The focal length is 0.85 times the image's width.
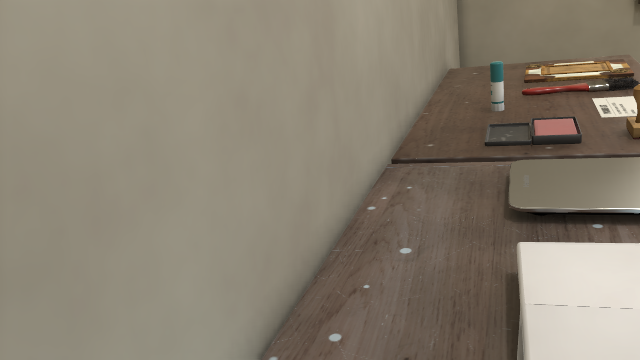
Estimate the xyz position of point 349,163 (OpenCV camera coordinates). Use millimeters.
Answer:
(37, -21, 695)

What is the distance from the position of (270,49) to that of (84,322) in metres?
0.287

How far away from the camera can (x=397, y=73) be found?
97.0 cm

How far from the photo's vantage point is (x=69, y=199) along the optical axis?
26.5 cm

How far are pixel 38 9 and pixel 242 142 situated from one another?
0.199 m

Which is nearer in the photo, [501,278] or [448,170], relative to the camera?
[501,278]

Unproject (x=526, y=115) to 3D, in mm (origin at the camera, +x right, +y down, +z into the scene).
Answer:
(393, -123, 1043)

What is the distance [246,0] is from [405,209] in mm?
360

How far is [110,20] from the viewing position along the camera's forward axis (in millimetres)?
293

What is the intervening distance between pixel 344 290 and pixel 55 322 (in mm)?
318

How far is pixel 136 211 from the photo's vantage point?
311 millimetres

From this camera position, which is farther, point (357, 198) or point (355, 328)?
point (357, 198)

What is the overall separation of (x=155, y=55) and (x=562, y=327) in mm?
330

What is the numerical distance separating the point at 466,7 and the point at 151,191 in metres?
1.769

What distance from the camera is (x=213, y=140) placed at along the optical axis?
1.278ft

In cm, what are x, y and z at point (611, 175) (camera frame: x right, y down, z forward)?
(35.7, -0.5, 67.0)

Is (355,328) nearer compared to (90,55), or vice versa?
(90,55)

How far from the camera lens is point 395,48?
0.956 meters

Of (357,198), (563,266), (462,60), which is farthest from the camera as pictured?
(462,60)

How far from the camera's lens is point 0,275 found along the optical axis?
0.754 feet

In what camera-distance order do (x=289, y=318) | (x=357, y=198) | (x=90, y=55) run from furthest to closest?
(x=357, y=198)
(x=289, y=318)
(x=90, y=55)

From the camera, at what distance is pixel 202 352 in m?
0.373

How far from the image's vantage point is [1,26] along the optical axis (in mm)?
232
